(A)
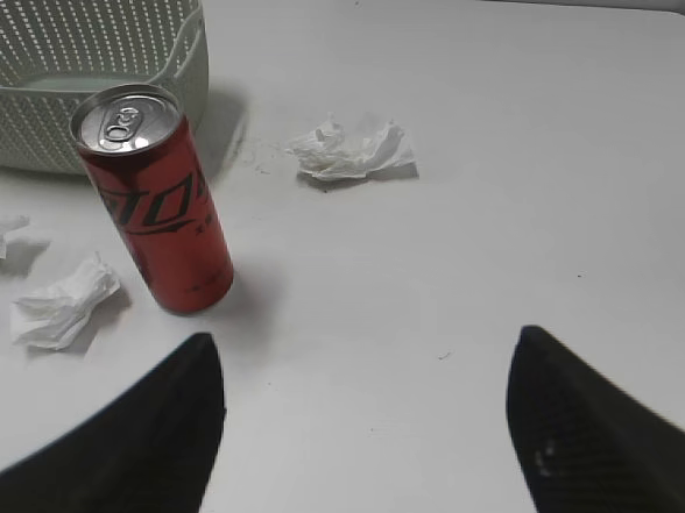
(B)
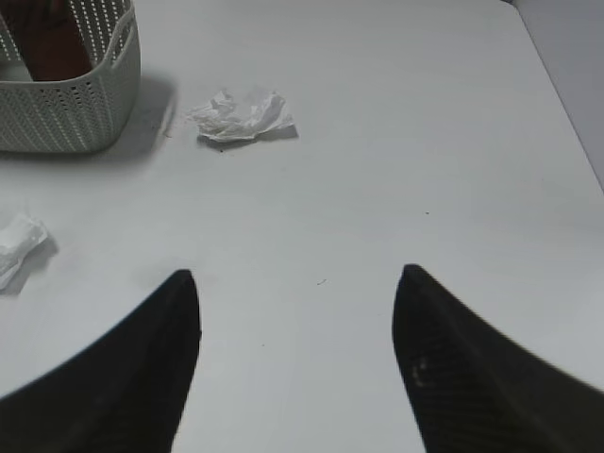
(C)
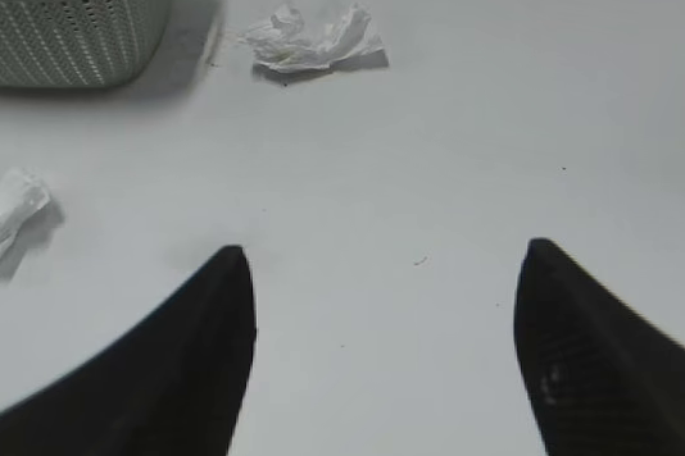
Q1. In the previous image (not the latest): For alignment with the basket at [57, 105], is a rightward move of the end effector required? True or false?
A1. False.

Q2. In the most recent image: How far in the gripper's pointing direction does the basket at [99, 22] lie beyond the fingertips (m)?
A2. 0.276

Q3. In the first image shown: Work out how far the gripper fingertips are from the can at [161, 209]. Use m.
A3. 0.224

